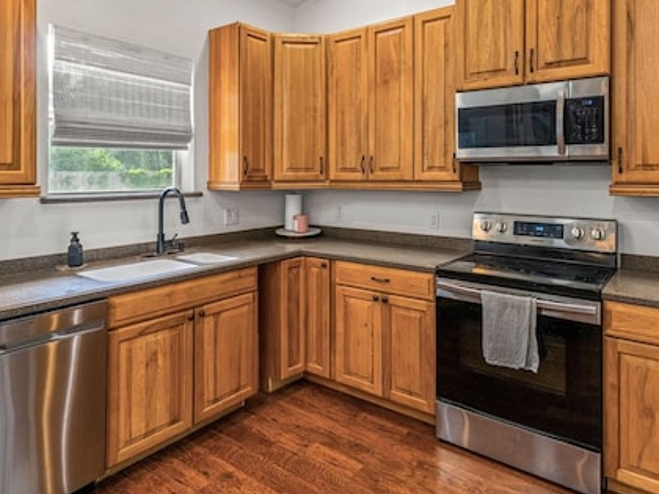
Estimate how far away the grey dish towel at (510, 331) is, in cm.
230.3
